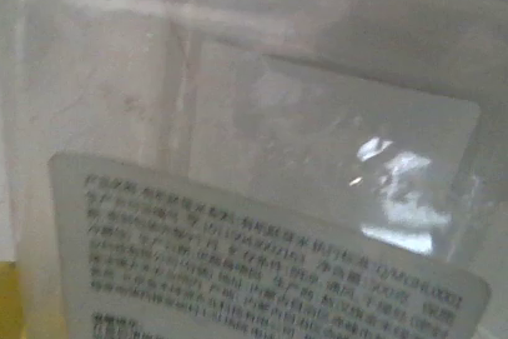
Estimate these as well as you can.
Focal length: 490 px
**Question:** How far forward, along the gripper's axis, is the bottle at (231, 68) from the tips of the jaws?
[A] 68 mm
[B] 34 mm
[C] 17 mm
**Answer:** [B]

